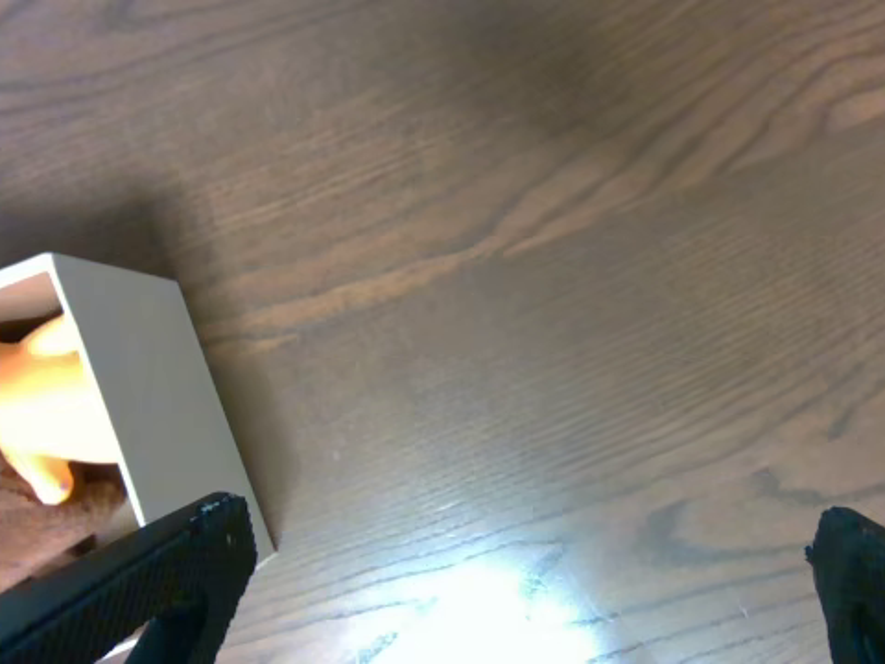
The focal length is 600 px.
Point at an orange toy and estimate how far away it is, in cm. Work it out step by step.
Position in the image: (23, 406)
Opposite edges: (11, 344), (40, 498)
Apparent size = sqrt((40 - 11)^2 + (498 - 344)^2) = 157 px
Physical size ≈ 8.2 cm
Depth = focal length * physical size / apparent size = 600 * 8.2 / 157 = 31.3 cm
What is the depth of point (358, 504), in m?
0.370
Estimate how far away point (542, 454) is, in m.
0.370
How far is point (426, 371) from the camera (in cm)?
37.5
